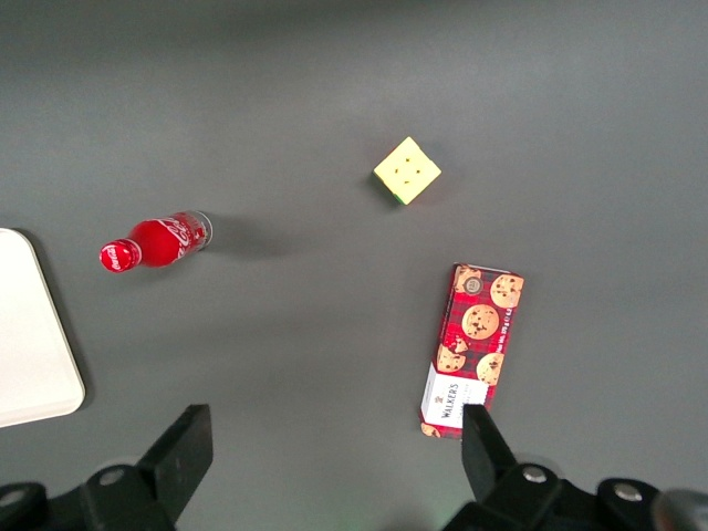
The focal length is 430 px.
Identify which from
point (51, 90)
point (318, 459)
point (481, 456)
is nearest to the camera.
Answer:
point (481, 456)

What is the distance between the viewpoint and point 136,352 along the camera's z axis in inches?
23.00

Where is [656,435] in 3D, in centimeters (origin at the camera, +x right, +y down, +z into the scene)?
(45.1, 25.7, 64.0)

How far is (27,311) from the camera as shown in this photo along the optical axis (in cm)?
56.5

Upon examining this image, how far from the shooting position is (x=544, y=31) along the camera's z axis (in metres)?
0.521

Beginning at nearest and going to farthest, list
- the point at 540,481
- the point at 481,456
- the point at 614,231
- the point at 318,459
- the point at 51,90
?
the point at 540,481
the point at 481,456
the point at 51,90
the point at 614,231
the point at 318,459

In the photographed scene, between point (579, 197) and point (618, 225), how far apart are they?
0.229 ft

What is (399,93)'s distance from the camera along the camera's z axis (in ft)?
1.736

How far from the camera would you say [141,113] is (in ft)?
1.716

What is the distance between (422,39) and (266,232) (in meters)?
0.310

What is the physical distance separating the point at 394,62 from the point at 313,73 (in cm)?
10.0

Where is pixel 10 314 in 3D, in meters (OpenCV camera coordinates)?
(-0.467, 0.065, 0.565)

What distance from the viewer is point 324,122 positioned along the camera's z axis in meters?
0.533

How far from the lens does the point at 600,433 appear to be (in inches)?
25.02

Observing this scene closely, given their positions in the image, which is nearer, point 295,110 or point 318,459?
point 295,110

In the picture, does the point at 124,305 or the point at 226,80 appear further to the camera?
the point at 124,305

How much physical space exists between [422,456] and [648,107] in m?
0.569

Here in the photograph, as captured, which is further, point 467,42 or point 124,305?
point 124,305

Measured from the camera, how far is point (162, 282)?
56.6 cm

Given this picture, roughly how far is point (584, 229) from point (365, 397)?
38.1 centimetres

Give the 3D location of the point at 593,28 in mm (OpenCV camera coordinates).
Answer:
(290, -295, 522)

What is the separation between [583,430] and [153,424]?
632 mm

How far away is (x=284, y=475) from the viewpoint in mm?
630
